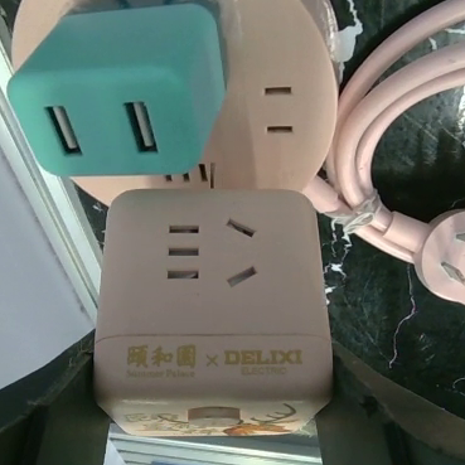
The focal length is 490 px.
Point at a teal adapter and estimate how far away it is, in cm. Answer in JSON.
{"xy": [119, 92], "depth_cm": 9.9}
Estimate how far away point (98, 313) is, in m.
0.12
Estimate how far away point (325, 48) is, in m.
0.13
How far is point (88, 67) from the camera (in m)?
0.10
